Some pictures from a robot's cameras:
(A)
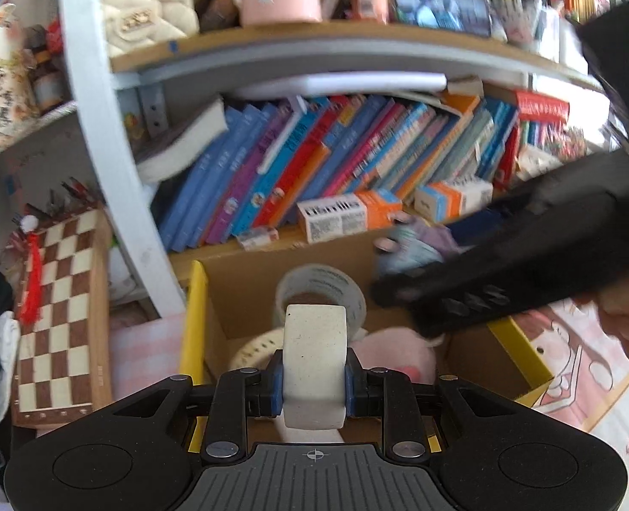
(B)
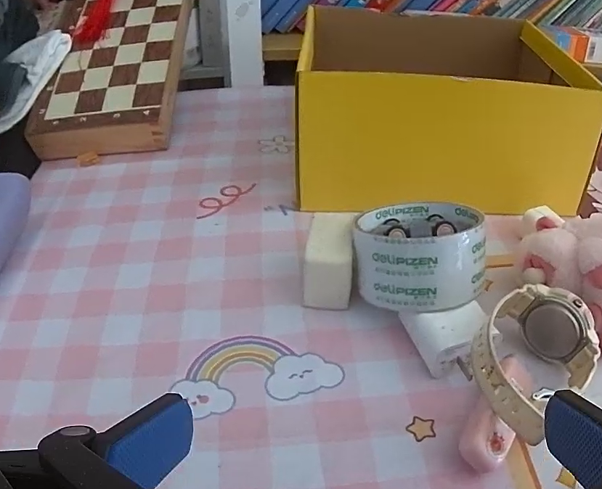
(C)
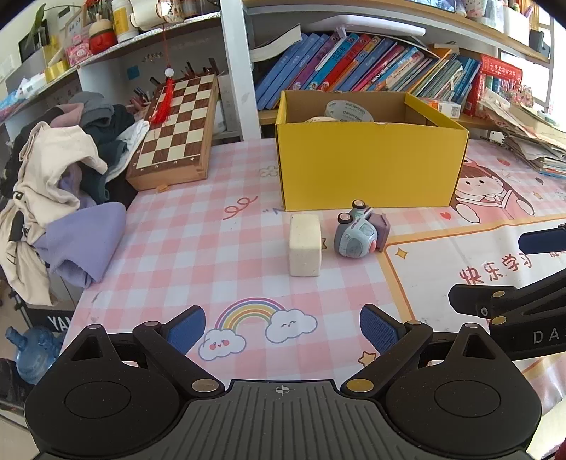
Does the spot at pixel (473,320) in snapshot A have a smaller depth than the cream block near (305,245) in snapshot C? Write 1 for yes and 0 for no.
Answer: 1
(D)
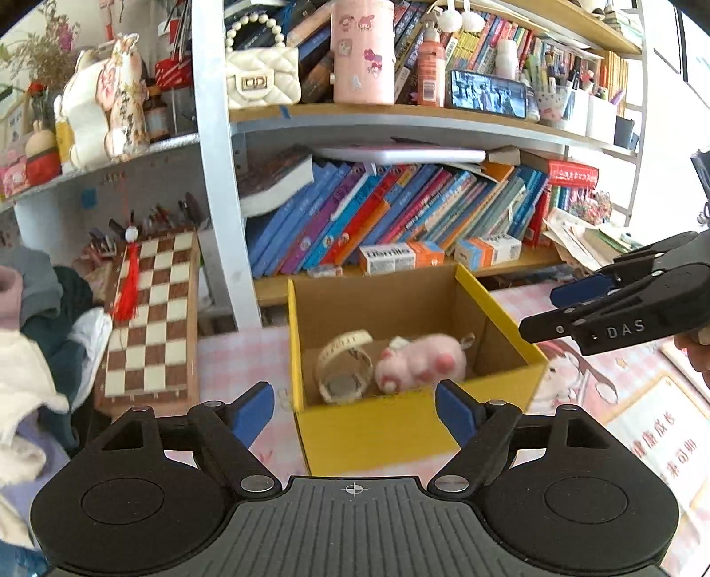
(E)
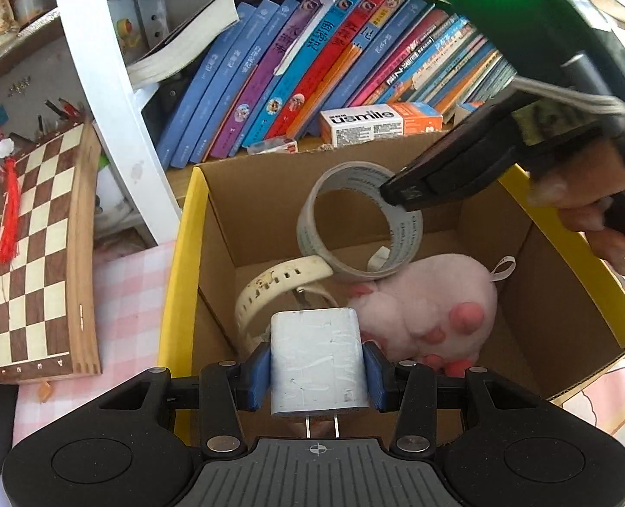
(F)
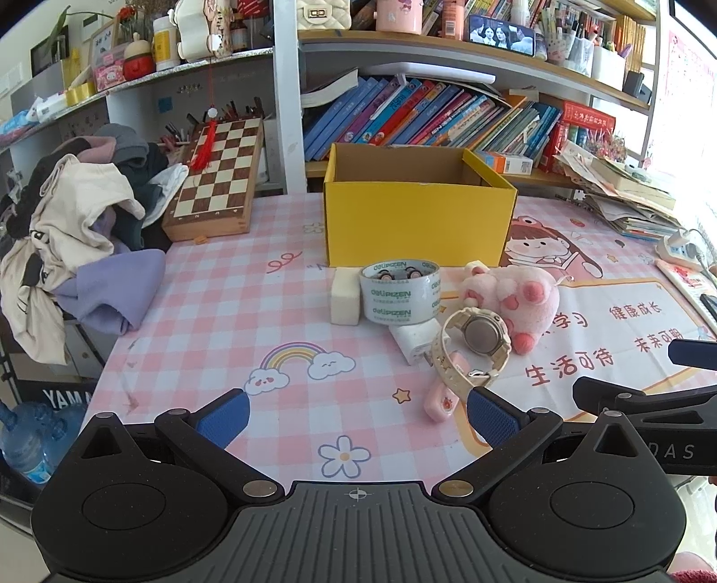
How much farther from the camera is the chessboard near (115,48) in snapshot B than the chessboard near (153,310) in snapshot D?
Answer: 140 millimetres
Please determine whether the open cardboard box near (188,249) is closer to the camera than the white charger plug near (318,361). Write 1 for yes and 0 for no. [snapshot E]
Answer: 0
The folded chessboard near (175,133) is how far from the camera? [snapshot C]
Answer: 422 millimetres
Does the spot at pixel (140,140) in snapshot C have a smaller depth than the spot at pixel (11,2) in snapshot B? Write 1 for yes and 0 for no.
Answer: 1
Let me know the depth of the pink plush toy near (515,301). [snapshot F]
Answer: 305 millimetres
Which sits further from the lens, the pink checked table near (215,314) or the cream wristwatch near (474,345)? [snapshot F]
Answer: the pink checked table
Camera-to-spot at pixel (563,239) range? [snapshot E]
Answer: 161 millimetres
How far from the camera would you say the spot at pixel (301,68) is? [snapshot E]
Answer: 336 millimetres
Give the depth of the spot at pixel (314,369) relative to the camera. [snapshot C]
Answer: 193 millimetres
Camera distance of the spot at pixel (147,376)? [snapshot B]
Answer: 308 millimetres
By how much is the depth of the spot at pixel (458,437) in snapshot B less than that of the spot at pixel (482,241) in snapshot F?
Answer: 149 millimetres
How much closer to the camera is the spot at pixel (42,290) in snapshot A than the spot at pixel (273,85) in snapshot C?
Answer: 251 millimetres
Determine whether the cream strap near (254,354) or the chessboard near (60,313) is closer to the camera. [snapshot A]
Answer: the cream strap
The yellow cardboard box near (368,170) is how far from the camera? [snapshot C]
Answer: 294 millimetres
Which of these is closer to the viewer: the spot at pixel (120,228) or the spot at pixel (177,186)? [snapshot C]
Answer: the spot at pixel (120,228)
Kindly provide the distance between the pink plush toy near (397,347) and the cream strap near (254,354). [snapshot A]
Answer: 114 millimetres
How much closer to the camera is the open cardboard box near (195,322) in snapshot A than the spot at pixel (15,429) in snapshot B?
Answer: 39 millimetres
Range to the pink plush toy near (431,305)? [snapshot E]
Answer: 185 millimetres
